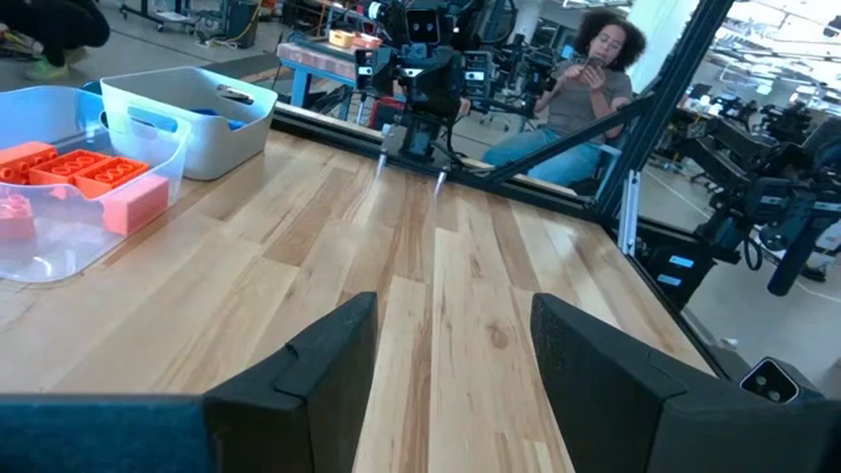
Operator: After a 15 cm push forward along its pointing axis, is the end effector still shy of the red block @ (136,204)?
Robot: Yes.
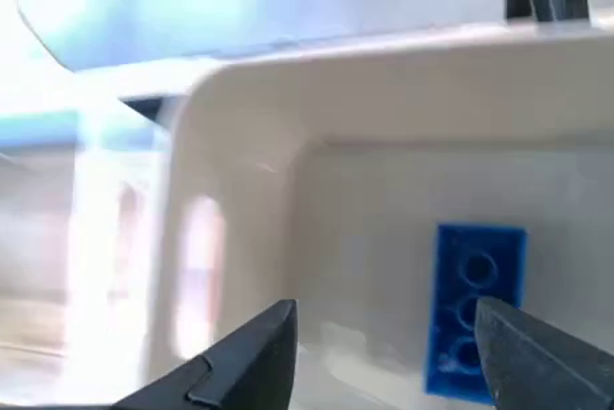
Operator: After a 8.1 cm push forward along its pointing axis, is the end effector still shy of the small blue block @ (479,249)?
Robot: No.
